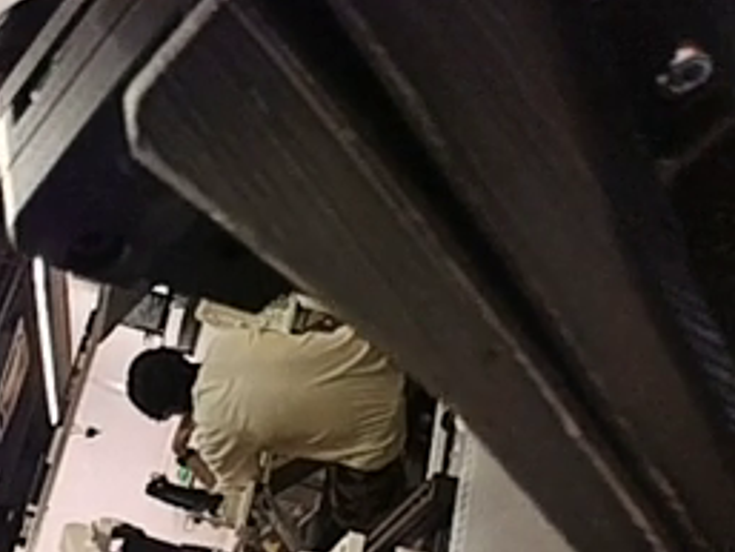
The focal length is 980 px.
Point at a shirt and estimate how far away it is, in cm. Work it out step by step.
Position in the image: (318, 398)
Opposite edges: (193, 407), (404, 407)
Size in the image = 404 − 193 = 211 px
Actual size ≈ 62.8 cm
Distance = focal length × actual size / size in the image = 980 × 62.8 / 211 = 291.7 cm
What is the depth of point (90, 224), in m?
0.111
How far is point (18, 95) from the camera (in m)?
0.120
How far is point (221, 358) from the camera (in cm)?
296.3
